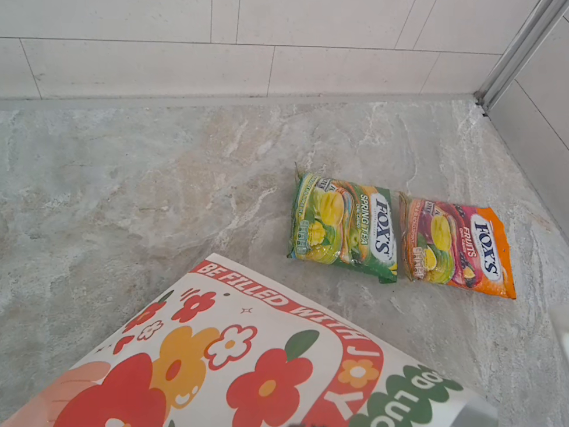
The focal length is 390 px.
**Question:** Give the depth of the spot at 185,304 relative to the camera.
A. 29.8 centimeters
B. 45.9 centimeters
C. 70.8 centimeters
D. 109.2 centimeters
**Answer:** A

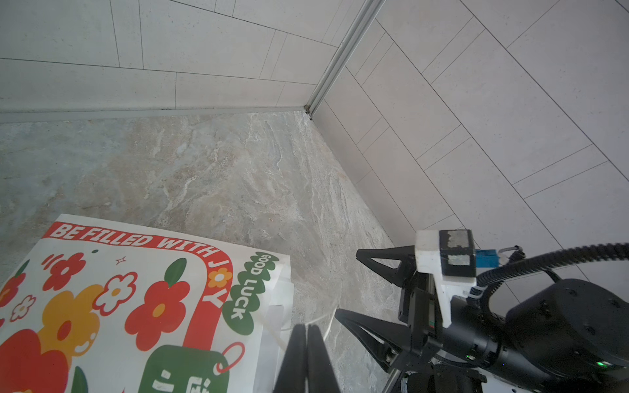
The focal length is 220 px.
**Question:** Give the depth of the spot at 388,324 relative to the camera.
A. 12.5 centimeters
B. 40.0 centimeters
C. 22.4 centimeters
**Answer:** C

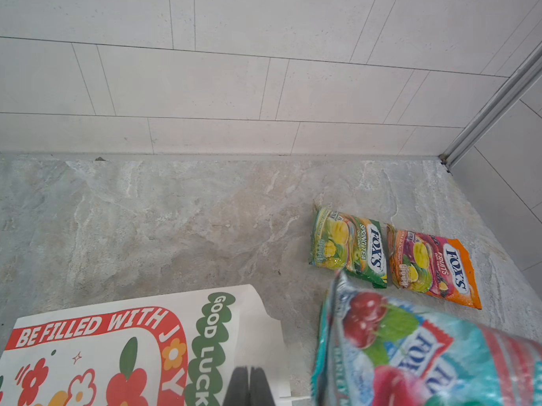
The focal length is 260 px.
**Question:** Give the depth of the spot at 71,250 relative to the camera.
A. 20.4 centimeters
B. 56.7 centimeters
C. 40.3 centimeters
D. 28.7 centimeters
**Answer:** C

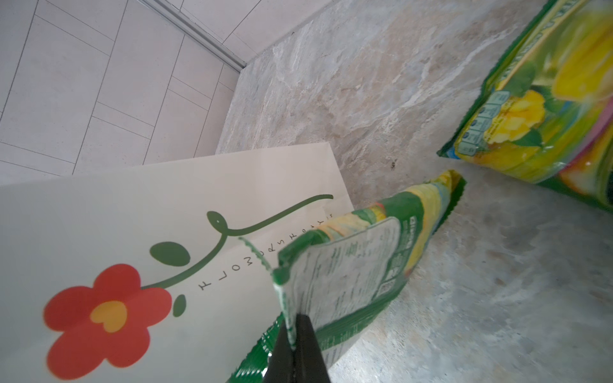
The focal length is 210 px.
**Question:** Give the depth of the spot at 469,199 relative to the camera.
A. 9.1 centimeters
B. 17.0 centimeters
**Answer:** B

